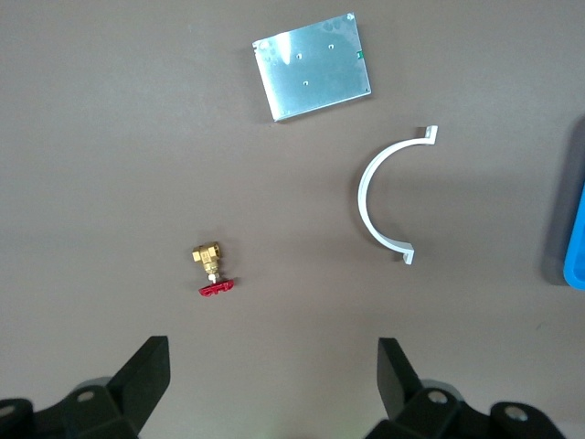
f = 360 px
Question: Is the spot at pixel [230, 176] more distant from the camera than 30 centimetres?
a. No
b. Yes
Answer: b. Yes

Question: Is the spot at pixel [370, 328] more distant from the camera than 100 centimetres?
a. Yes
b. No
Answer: b. No

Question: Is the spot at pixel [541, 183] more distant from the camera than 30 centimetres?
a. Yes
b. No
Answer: a. Yes

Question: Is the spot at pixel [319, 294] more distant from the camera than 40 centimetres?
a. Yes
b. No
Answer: a. Yes

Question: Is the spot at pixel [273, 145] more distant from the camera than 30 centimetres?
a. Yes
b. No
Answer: a. Yes

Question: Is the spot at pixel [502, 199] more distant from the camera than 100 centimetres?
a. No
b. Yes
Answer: a. No

